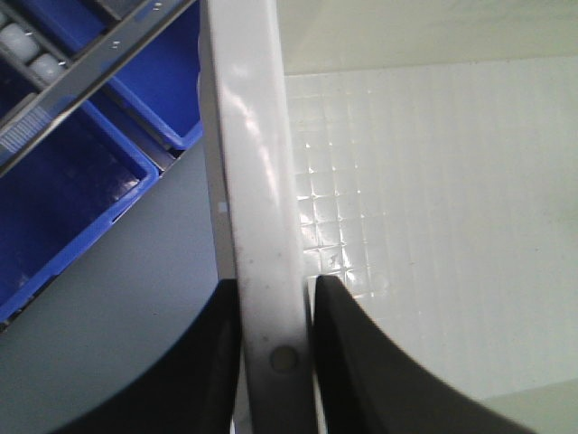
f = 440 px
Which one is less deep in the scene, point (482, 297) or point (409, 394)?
Point (409, 394)
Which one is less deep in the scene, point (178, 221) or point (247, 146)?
Point (247, 146)
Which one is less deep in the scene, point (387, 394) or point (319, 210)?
Point (387, 394)
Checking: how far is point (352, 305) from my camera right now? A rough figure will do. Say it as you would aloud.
Four inches
